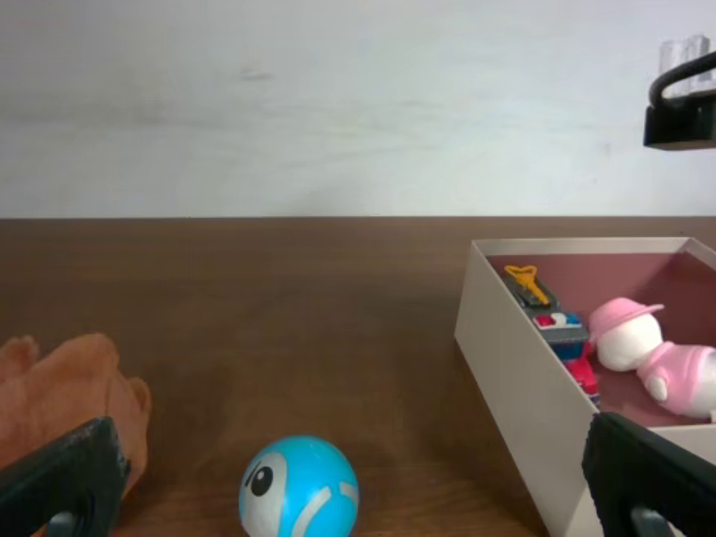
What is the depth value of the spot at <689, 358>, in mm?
333 millimeters.
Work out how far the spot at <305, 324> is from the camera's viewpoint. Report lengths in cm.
42 centimeters.
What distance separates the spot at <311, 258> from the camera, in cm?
52 centimeters.
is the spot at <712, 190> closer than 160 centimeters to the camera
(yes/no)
Yes.
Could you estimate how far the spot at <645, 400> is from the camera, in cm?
35 centimeters.
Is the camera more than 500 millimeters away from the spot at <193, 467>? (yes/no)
No.
